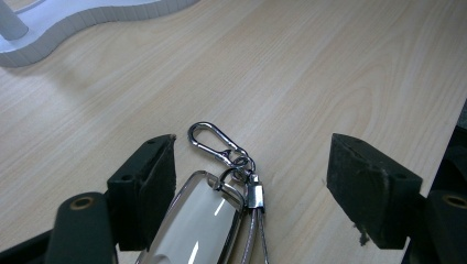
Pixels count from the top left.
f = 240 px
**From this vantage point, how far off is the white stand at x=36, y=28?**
20.9 cm

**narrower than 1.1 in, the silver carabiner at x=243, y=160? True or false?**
true

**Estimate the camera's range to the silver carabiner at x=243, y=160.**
15.3 cm

